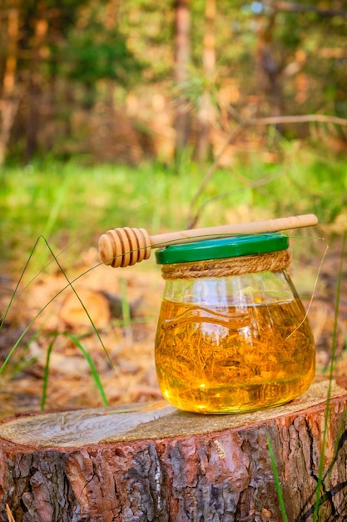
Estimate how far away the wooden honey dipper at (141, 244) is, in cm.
58.7
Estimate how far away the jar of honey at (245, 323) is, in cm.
58.6
